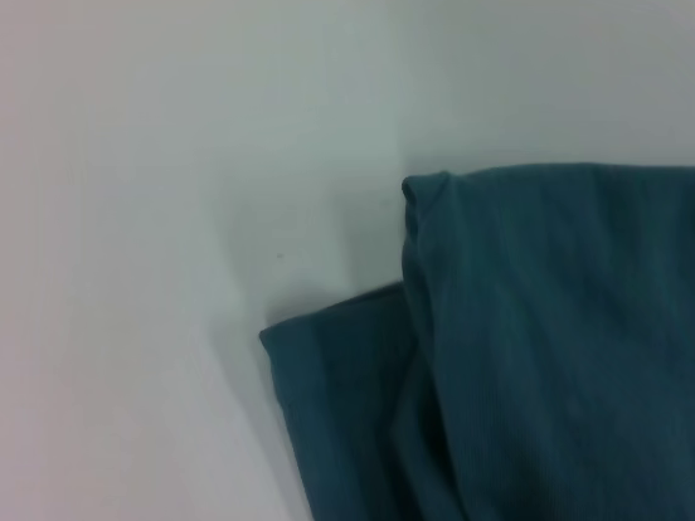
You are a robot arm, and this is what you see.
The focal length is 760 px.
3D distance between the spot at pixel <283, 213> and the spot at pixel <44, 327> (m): 0.072
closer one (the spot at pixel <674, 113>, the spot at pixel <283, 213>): spot at pixel <283, 213>
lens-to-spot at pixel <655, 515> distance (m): 0.195
